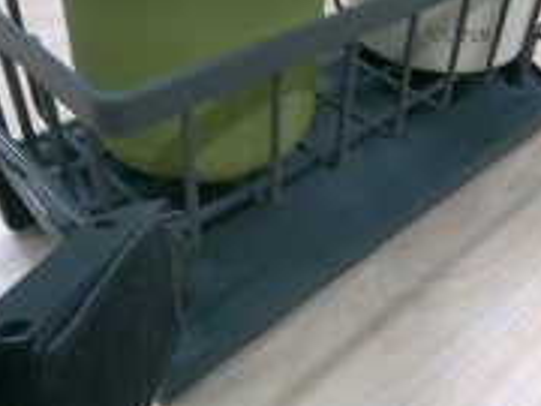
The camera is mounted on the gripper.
From the camera's viewpoint, the farther of the spot at <500, 290> and the spot at <290, 61> is the spot at <500, 290>.
Measured from the camera, the spot at <157, 184> sits behind the spot at <46, 368> by thirteen centimetres.
The distance from the camera to the spot at <461, 260> comes out to twenty-four centimetres.
